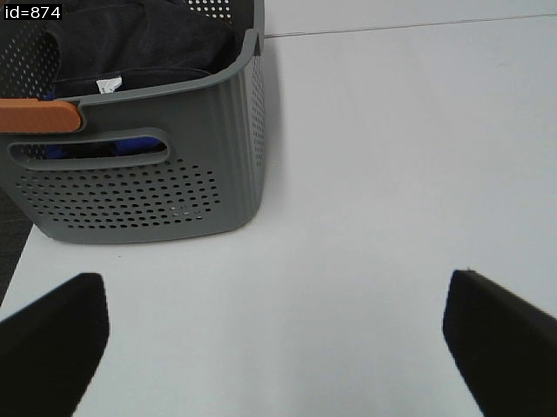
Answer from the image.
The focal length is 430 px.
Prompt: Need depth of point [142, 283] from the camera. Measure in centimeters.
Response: I'd estimate 41.2 centimetres.

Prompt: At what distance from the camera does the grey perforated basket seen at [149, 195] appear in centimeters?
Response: Maybe 37.8 centimetres.

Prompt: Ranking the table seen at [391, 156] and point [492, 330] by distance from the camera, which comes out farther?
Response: The table seen at [391, 156].

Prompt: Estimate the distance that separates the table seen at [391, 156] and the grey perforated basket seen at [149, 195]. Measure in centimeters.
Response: Roughly 28.0 centimetres in a straight line.

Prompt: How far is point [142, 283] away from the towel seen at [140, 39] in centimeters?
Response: That's roughly 28.5 centimetres.

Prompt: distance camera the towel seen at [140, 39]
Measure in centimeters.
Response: Depth: 50.9 centimetres.

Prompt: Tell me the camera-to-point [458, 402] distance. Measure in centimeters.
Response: About 32.8 centimetres from the camera.

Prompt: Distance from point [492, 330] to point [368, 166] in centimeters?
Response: Around 40.4 centimetres.

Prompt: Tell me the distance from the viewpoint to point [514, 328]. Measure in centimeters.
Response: The depth is 9.1 centimetres.

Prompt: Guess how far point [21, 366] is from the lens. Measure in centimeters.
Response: The camera is 8.2 centimetres from point [21, 366].

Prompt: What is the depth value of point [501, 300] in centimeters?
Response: I'd say 9.9 centimetres.

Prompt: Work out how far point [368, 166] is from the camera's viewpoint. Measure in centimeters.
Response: Point [368, 166] sits about 49.5 centimetres away.

